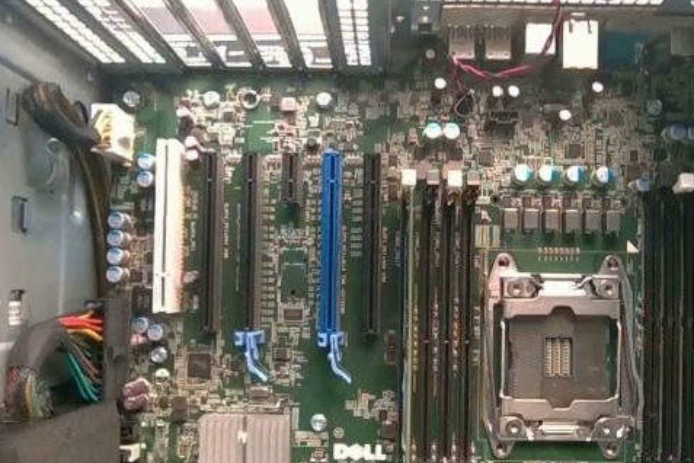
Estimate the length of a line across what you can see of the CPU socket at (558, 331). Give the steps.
True size: about 8.3 cm
Endpoints: (557, 439), (559, 273)
Apparent size = sqrt((559 - 557)^2 + (439 - 273)^2) = 166 px
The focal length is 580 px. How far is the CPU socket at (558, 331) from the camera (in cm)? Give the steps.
Depth = focal length * true size / apparent size = 580 * 8.3 / 166 = 29.0 cm
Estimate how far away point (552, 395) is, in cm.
29.0
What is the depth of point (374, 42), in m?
0.258
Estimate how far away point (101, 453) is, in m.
0.252
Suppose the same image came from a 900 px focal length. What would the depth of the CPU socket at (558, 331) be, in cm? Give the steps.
Depth = focal length * true size / apparent size = 900 * 8.3 / 166 = 45.0 cm
